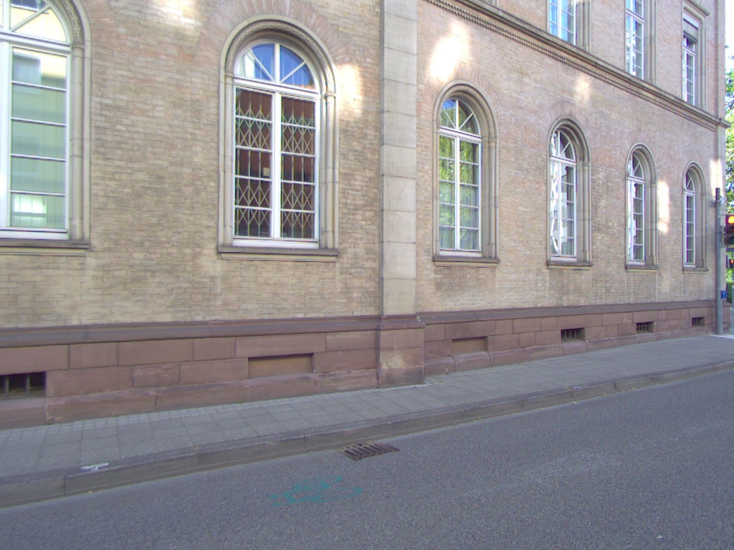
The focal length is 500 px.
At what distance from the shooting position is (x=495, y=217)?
28.7 feet

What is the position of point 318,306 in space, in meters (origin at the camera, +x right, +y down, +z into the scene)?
(-0.63, 0.40, 6.57)

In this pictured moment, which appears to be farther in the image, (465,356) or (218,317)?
(465,356)

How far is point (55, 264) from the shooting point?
5287mm

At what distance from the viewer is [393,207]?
7.01m

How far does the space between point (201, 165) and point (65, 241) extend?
1.62m

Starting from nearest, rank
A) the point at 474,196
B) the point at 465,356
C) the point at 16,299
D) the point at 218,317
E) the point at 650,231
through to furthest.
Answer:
1. the point at 16,299
2. the point at 218,317
3. the point at 465,356
4. the point at 474,196
5. the point at 650,231

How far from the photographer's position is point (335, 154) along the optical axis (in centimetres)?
666

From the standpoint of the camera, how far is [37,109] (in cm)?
580

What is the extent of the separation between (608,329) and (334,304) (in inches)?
279

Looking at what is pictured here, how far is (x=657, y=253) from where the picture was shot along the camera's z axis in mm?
12292

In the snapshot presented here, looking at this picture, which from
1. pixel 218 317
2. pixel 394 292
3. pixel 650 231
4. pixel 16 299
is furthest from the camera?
pixel 650 231

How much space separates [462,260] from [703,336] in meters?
7.80

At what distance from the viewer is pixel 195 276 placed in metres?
5.91

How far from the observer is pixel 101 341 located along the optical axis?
541 cm

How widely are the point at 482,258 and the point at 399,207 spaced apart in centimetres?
223

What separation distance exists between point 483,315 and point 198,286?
474cm

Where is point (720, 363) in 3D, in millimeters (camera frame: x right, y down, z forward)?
(6626, 1592, 9112)

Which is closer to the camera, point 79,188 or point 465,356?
point 79,188

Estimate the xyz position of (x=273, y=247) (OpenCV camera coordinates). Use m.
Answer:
(-1.16, -0.32, 6.25)

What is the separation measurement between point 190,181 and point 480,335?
17.1 feet

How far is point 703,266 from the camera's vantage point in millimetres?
14022

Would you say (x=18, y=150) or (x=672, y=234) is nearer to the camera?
(x=18, y=150)
